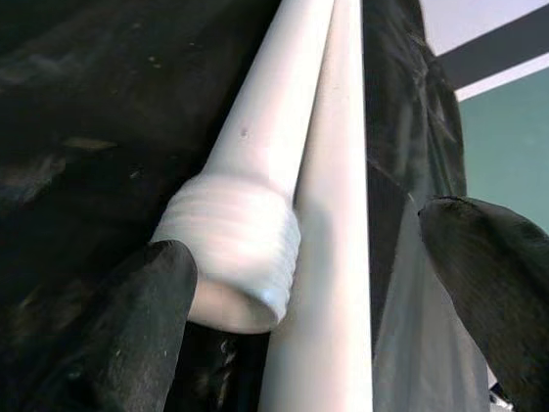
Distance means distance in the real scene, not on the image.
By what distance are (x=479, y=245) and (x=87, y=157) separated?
0.099m

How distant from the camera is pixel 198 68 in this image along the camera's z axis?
0.148m

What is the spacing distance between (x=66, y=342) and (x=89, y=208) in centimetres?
5.0

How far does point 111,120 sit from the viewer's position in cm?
11.7

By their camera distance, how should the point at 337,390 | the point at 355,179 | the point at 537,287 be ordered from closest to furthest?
1. the point at 537,287
2. the point at 337,390
3. the point at 355,179

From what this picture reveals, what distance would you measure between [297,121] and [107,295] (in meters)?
0.089

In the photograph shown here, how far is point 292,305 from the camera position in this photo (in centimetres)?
11.5

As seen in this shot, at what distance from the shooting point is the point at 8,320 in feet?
0.291

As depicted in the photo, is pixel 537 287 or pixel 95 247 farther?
pixel 95 247

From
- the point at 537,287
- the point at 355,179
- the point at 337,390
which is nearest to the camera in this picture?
the point at 537,287

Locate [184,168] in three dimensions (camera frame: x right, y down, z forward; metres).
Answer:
(-0.030, -0.013, 0.133)

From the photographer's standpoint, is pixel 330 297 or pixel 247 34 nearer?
pixel 330 297

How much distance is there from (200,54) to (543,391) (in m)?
0.142

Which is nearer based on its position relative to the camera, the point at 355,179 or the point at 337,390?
the point at 337,390

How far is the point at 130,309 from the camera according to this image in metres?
0.069

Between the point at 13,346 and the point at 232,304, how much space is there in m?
0.050

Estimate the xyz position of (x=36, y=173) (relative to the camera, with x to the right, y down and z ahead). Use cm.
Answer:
(-6.0, -0.8, 9.9)

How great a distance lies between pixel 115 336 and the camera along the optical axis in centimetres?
6.5

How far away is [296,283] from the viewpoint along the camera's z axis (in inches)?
4.66

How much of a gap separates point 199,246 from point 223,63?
9.0 centimetres

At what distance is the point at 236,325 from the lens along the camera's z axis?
0.360ft

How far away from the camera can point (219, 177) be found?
111 mm

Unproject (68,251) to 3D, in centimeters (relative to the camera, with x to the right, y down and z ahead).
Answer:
(-5.2, 1.1, 10.1)
